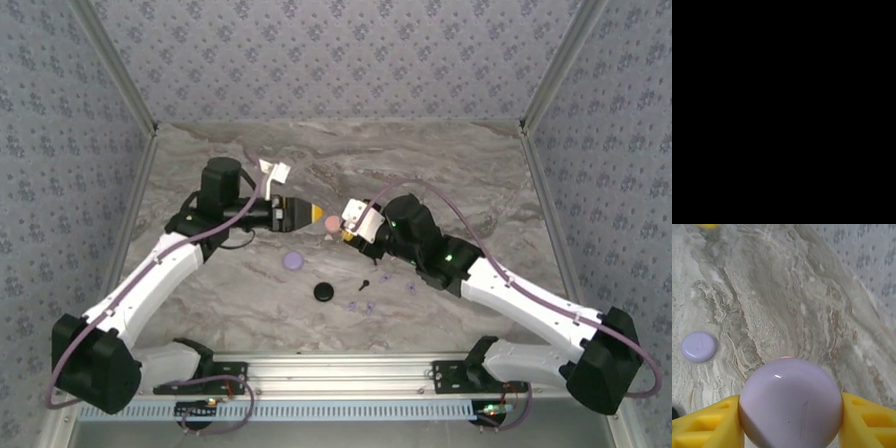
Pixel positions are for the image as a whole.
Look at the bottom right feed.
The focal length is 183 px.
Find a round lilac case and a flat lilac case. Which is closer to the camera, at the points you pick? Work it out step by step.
Round lilac case: pixel (790, 396), depth ≈ 7.6 cm
Flat lilac case: pixel (698, 346), depth ≈ 27.3 cm
Depths: 7.6 < 27.3
Closer: round lilac case
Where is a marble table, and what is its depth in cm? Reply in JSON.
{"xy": [778, 294], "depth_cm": 40.8}
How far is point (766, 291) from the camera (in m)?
0.40
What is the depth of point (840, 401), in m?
0.08
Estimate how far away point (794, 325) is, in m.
0.38
